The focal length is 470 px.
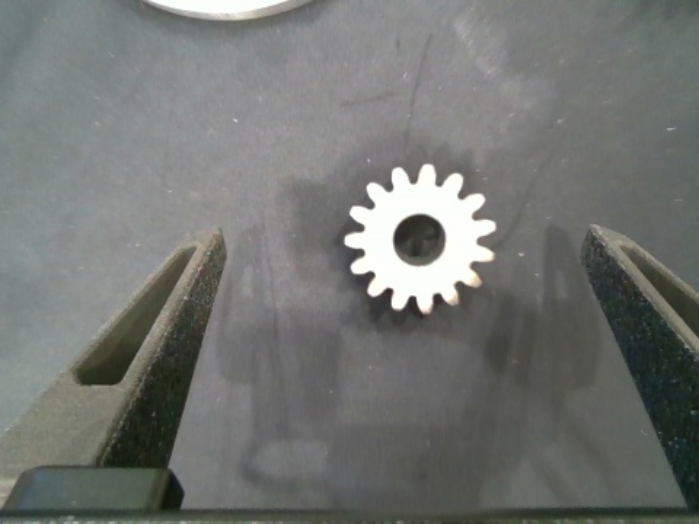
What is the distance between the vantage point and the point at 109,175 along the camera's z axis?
165 mm

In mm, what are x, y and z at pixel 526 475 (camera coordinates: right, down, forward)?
(63, 76, 167)

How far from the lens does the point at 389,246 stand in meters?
0.133

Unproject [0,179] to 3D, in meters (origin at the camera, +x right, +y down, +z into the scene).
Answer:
(-0.123, -0.029, 0.169)

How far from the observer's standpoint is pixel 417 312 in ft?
0.528

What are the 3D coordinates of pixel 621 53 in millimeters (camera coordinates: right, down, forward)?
(83, -64, 141)

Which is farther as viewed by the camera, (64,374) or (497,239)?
(497,239)

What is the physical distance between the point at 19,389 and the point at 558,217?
8.12 inches

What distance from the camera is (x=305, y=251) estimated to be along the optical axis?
162 mm

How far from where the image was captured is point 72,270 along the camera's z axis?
0.565 ft

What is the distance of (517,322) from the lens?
0.518 feet

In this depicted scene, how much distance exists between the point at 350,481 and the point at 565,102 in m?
0.150

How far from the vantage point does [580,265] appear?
0.501 ft

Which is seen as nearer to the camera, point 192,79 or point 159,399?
point 159,399

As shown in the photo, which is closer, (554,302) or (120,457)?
(120,457)

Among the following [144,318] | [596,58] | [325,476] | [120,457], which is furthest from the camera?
[325,476]

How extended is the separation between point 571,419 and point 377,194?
0.105 m

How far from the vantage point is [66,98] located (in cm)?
16.2

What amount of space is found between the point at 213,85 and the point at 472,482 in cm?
16.5

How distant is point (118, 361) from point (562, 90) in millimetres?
142

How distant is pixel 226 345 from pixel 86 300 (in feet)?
0.177

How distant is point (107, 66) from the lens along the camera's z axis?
15.9 cm

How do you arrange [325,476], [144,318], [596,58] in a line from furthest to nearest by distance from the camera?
[325,476], [596,58], [144,318]
